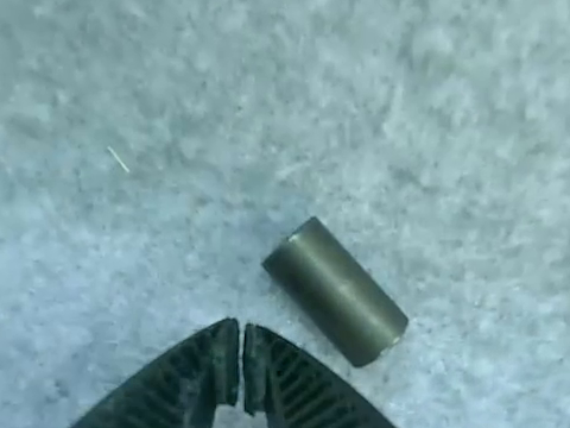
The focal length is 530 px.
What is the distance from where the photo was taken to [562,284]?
0.134 metres

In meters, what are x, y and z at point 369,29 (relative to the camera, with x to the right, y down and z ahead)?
(0.021, -0.046, 0.136)

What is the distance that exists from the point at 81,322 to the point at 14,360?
22 millimetres

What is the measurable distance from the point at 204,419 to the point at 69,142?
0.277 ft

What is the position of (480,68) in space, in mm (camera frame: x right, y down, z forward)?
(48, -36, 134)

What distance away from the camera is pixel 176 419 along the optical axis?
0.286 ft

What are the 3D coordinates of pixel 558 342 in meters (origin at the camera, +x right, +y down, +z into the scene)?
(0.068, 0.032, 0.134)

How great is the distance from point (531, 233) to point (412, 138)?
0.123ft

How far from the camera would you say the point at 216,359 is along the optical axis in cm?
10.5

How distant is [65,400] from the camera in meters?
0.144

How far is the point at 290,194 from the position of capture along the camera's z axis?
0.454 feet

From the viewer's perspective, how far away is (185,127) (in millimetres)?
140

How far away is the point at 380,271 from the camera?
0.137 metres

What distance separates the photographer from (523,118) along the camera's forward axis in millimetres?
134

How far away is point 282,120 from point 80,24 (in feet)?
0.193

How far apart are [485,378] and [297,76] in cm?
9.0

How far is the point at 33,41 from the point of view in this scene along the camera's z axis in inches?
5.64

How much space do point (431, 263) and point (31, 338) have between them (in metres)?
0.109
